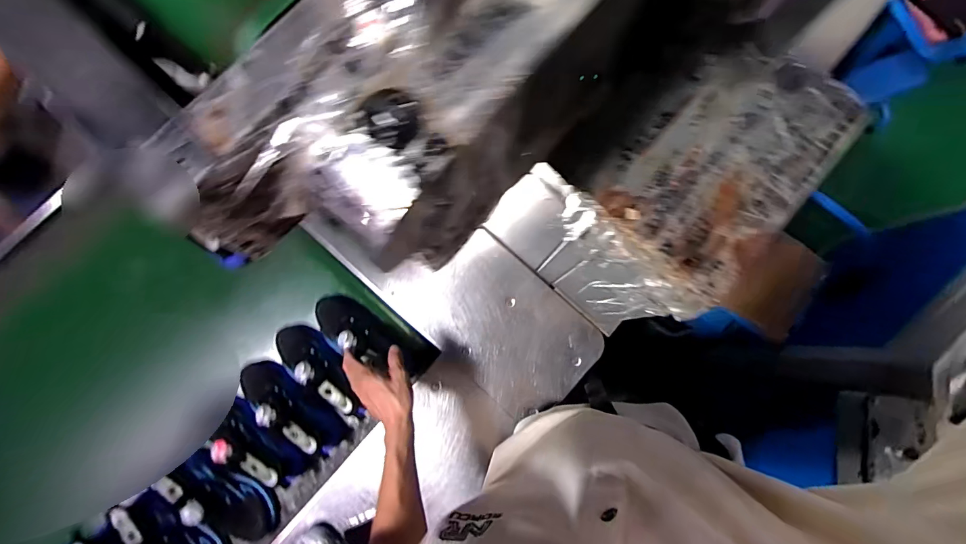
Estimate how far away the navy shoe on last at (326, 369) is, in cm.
77.0
